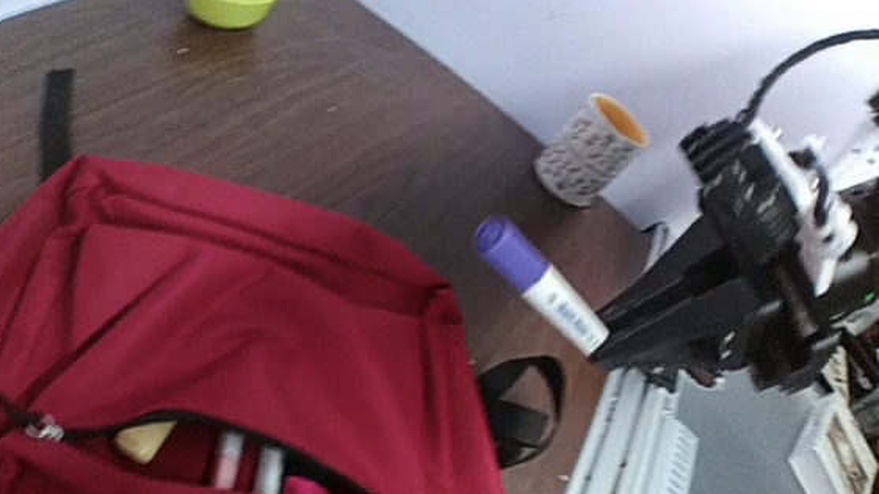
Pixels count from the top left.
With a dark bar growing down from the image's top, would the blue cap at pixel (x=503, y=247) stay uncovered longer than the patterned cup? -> yes
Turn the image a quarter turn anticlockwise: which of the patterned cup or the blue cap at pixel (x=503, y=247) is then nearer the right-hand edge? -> the blue cap
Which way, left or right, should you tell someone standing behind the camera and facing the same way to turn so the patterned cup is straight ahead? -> right
